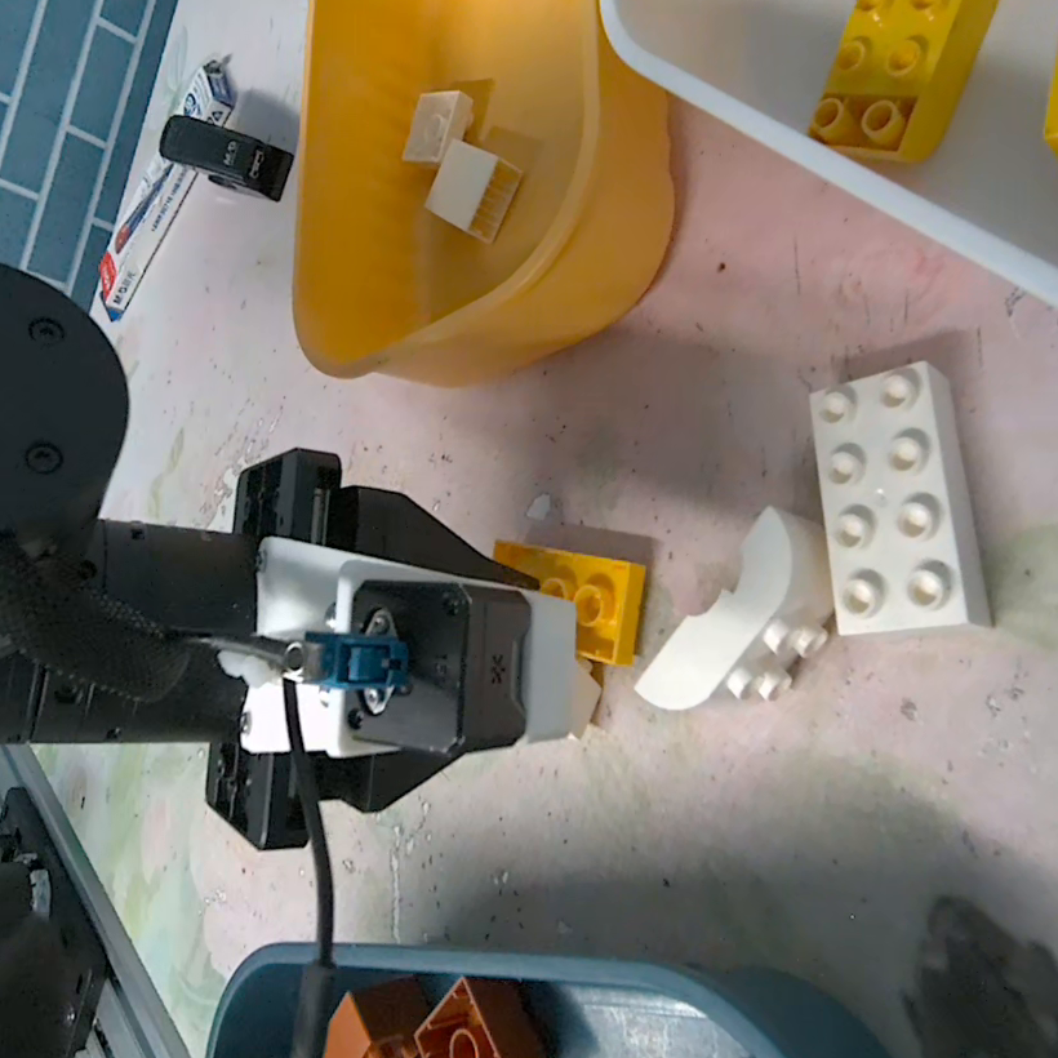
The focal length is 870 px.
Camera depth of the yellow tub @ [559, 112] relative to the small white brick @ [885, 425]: farther.
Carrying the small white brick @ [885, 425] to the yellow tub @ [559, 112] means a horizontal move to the left in the frame.
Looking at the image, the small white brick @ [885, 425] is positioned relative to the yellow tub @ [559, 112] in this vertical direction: down.
